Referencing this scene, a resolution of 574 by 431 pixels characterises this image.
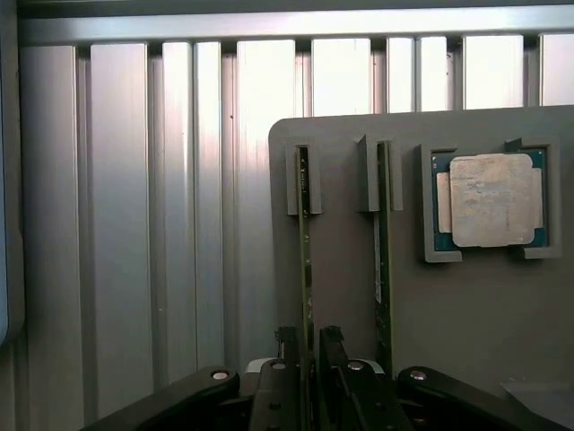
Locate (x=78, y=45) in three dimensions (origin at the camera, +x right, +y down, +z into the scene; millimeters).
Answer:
(-114, -96, 191)

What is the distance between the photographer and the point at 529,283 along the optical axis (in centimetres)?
17.8

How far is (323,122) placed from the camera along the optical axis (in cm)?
18.2

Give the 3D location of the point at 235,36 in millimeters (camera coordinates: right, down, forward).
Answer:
(-27, -99, 189)

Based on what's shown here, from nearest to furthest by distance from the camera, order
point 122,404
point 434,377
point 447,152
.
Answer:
point 434,377
point 447,152
point 122,404

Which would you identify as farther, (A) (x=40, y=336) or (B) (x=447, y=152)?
(A) (x=40, y=336)

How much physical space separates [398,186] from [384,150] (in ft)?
0.057

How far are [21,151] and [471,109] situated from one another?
24.1 cm

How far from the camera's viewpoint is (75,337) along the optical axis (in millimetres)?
192

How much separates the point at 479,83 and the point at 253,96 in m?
0.120

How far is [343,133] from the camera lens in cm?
18.1

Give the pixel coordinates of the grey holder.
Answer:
[341, 270]

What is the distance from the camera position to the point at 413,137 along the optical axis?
0.179m

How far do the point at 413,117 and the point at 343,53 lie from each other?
51mm

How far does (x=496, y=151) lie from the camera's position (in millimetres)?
177

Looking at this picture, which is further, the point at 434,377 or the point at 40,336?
the point at 40,336

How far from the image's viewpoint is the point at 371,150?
0.160 m

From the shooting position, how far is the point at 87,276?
192 millimetres

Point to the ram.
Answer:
(305, 260)
